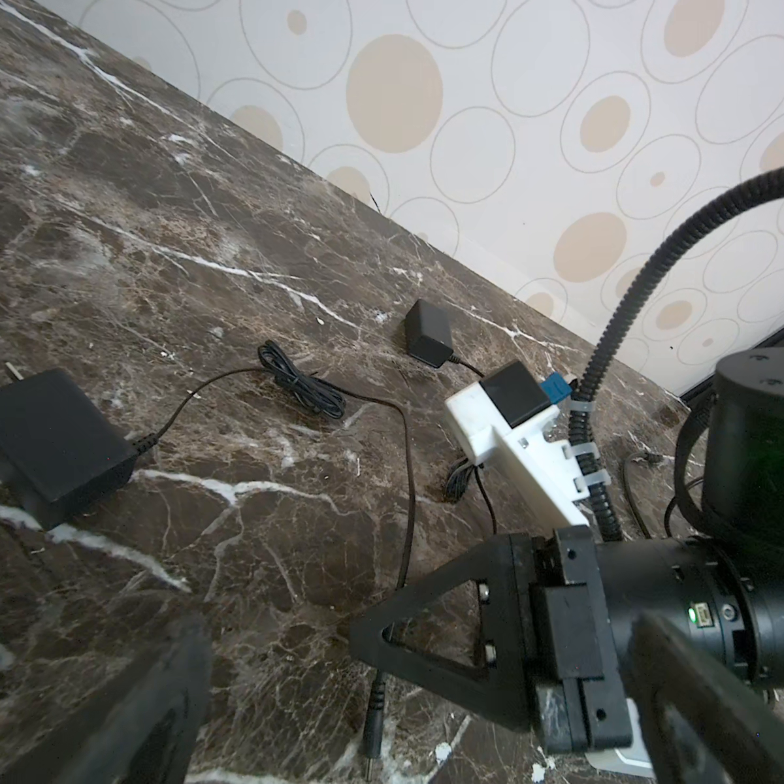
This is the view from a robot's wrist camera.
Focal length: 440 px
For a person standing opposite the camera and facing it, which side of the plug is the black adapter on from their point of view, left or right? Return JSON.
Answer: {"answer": "right"}
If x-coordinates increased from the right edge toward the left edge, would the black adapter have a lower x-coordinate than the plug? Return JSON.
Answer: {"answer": "no"}
